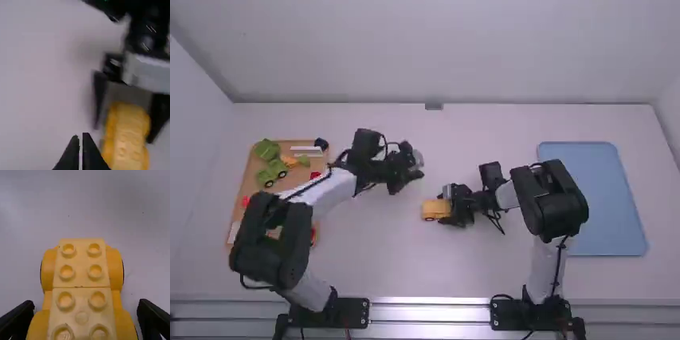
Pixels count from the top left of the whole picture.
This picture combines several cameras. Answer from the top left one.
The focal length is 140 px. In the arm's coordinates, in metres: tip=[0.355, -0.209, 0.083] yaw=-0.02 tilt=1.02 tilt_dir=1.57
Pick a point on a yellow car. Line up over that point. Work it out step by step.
Yellow car: at (127, 141)
Going straight down, the gripper lands at: (84, 161)
Offset right in the image ≈ 0.054 m
Offset up in the image ≈ 0.018 m
Image right, in the arm's axes = (cos(yaw), sin(yaw)) = (cos(-0.02), sin(-0.02)) = (1.000, -0.020)
Image up, in the arm's axes = (-sin(yaw), cos(yaw)) = (0.020, 1.000)
Move = offset right × image right + offset up × image up = 0.054 × (1.000, -0.020) + 0.018 × (0.020, 1.000) = (0.054, 0.017) m
Goal = tip + move = (0.355, -0.209) + (0.054, 0.017) = (0.409, -0.192) m
Distance to move = √(0.054² + 0.017²) = 0.057 m
Lined up to begin with (within 0.02 m)? 0.057 ≥ 0.02, so no
